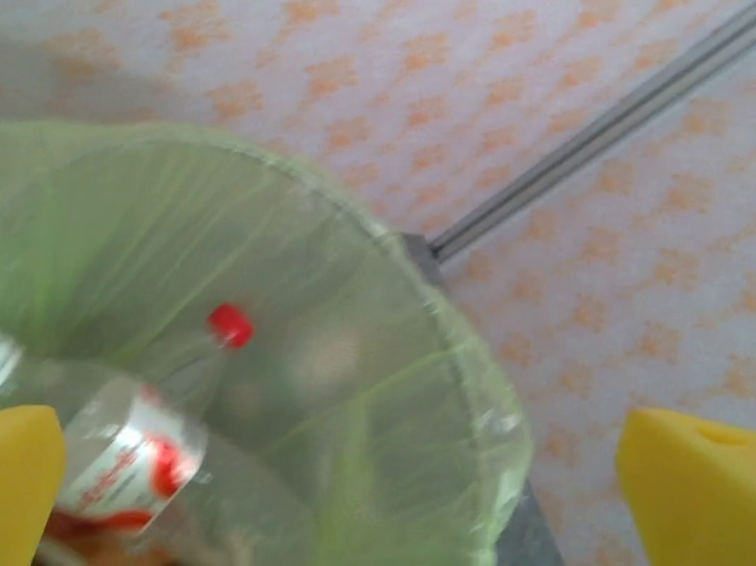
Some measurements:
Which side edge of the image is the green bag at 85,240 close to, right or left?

Left

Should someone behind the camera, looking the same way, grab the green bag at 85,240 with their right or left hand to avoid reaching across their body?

Left

